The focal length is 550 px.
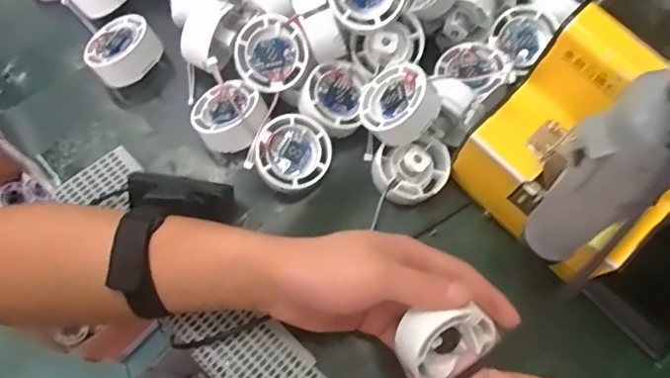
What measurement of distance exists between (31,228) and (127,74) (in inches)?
5.39

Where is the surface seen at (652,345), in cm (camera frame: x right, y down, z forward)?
(22.6, 11.1, 39.4)

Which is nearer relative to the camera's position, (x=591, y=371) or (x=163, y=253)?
(x=163, y=253)

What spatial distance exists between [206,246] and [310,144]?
11.2 cm

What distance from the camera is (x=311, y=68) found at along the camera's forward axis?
0.41m

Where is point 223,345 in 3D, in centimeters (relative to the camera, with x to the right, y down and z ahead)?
(-7.7, 10.9, 38.6)

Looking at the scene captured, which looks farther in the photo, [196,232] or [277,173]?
[277,173]

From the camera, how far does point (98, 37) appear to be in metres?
0.44

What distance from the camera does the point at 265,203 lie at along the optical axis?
16.59 inches

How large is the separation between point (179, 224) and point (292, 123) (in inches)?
4.38

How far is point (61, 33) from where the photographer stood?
48.2cm

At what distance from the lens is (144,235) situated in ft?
1.11

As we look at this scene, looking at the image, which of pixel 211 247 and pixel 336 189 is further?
pixel 336 189

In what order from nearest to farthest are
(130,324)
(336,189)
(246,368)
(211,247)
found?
1. (211,247)
2. (246,368)
3. (336,189)
4. (130,324)

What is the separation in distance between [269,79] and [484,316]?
0.23 metres

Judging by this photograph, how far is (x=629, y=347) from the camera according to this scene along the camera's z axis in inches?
15.66

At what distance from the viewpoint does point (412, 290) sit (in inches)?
12.15

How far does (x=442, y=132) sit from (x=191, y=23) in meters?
0.21

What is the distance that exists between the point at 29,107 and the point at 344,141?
0.25 m

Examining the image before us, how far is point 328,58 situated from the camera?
0.42 metres

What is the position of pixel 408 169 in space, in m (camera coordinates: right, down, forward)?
(0.054, -0.014, 0.408)

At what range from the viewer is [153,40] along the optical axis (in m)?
0.43

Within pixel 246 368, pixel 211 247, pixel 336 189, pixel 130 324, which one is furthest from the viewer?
pixel 130 324
